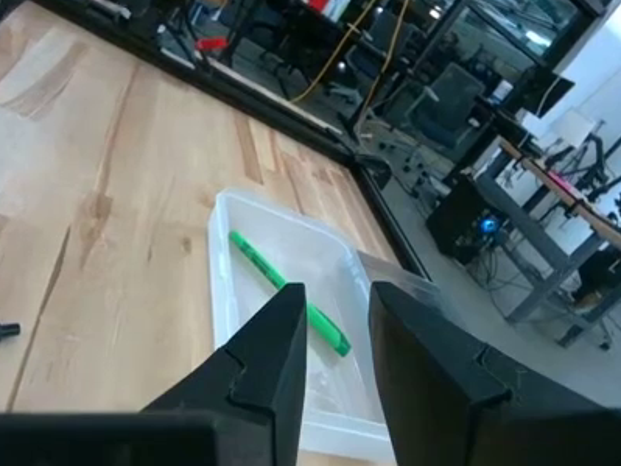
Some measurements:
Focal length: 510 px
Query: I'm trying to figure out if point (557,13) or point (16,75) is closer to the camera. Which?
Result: point (16,75)
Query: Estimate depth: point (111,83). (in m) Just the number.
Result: 0.54
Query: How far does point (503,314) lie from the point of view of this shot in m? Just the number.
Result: 3.18
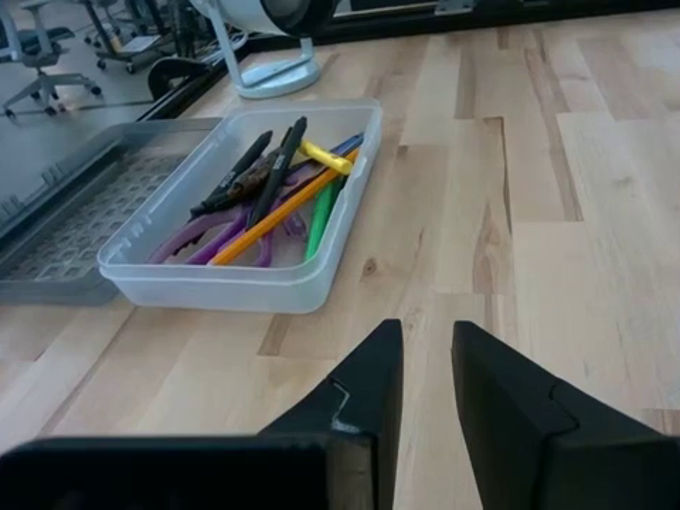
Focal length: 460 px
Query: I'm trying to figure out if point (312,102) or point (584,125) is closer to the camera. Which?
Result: point (584,125)
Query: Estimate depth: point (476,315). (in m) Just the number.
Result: 0.23
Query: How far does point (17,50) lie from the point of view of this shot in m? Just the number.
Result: 3.08
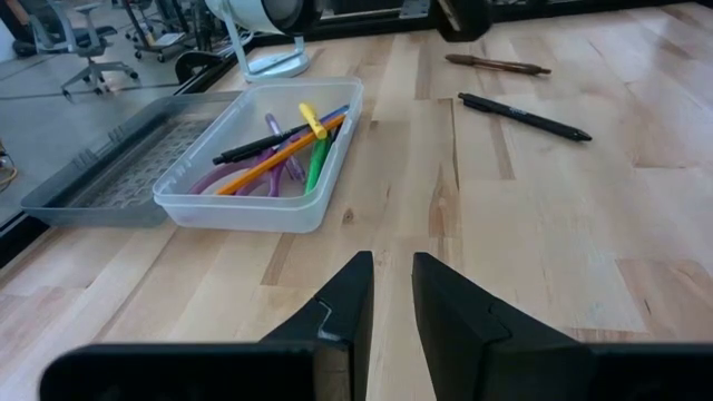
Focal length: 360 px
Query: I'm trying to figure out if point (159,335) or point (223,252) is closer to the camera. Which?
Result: point (159,335)
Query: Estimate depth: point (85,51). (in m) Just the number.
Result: 2.95
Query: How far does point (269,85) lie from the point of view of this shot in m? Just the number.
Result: 0.41
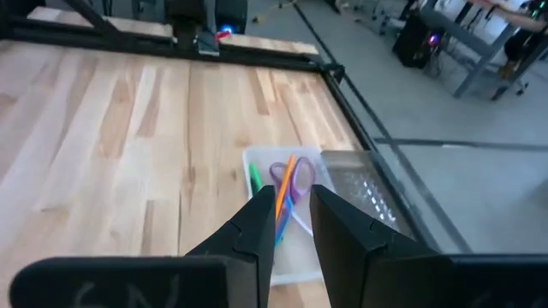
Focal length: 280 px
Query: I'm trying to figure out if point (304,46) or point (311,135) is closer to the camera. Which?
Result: point (311,135)
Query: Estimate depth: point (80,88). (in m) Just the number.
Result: 0.52
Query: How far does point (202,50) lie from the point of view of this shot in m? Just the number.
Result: 0.67
